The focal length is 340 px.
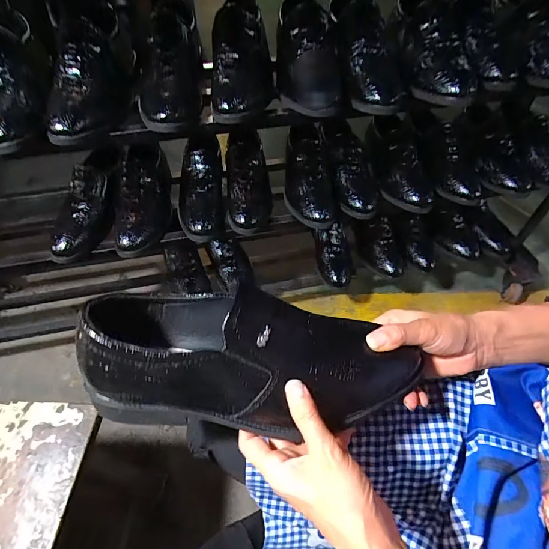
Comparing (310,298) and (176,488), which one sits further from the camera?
(310,298)

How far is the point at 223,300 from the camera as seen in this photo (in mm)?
304

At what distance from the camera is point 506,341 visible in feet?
1.012

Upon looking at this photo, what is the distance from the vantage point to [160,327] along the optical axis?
1.012 feet

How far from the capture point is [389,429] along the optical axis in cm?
33.1

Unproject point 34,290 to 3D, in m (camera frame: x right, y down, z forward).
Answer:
(-0.708, 0.047, 0.990)

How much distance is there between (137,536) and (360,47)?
89.9 centimetres

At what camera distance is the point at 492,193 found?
2.345ft

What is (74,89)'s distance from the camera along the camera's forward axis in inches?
17.45

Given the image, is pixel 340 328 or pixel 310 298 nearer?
pixel 340 328

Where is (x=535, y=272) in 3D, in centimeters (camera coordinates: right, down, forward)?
(68.9, -0.6, 88.6)

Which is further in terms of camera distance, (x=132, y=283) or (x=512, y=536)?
(x=132, y=283)

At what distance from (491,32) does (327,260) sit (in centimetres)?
51.1

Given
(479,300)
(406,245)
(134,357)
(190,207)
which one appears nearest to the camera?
(134,357)

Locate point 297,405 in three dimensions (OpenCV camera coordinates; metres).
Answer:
(0.017, 0.096, 0.247)

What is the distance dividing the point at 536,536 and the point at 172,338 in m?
0.326

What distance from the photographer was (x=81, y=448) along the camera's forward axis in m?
0.399

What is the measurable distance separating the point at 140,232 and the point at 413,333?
0.502m

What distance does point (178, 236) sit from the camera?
643 mm

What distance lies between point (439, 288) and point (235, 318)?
915mm

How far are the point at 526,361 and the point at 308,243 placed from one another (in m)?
0.637

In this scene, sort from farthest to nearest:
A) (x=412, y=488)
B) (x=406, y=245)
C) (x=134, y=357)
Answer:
(x=406, y=245)
(x=412, y=488)
(x=134, y=357)

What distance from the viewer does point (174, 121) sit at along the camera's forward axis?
449 millimetres
